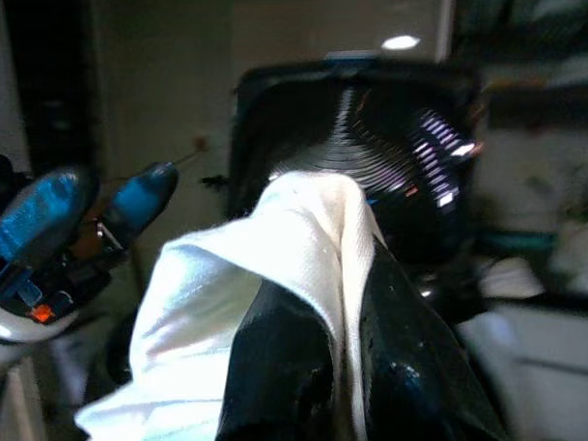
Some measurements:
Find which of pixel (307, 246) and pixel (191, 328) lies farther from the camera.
Pixel (191, 328).
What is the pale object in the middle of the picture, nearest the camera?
A white cloth
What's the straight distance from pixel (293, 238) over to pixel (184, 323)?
4 centimetres.
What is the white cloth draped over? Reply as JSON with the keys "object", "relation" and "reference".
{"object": "white cloth", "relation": "draped over", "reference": "dark gripper"}
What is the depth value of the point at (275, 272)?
7 centimetres.
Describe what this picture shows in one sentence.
A white cloth hangs over a dark gripper in a dim room, with a shiny black panel behind it and another gripper with blue-tinted fingertips at the left.
